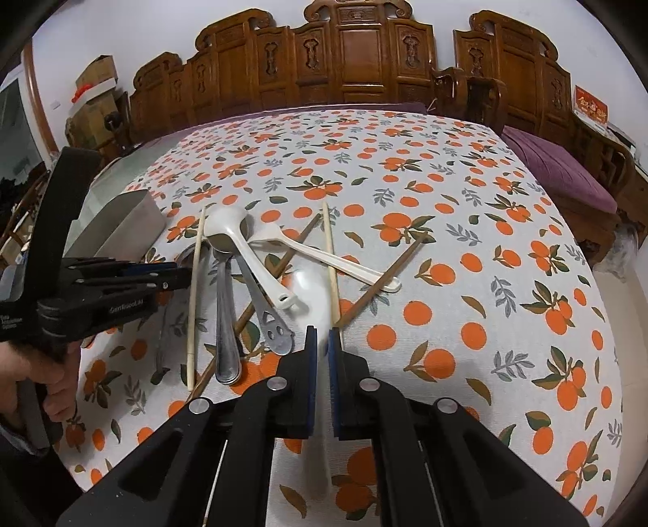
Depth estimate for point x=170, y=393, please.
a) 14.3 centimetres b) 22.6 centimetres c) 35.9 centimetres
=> a)
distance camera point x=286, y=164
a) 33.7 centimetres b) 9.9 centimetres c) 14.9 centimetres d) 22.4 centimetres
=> a)
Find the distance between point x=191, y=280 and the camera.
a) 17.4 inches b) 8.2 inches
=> b)
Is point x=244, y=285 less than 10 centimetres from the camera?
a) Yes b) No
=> b)
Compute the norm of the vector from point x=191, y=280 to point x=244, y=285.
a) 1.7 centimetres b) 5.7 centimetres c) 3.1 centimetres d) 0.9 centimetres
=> b)
